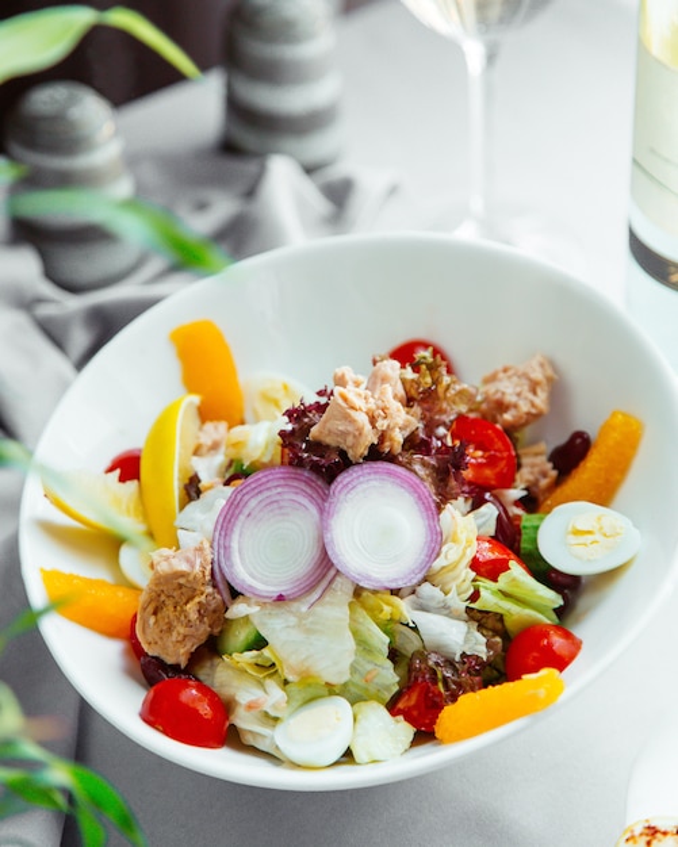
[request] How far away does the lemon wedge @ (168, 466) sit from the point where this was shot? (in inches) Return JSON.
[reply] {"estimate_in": 23.9}
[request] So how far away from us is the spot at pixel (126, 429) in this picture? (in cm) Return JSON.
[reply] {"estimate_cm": 63.9}
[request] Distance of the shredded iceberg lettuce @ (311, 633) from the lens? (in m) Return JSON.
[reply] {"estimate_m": 0.551}
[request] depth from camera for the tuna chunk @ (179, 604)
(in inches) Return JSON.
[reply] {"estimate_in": 21.8}
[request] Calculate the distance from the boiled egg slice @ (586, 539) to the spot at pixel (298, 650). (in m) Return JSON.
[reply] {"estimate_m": 0.099}
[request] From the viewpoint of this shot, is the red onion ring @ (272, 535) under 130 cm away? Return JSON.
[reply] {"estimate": true}
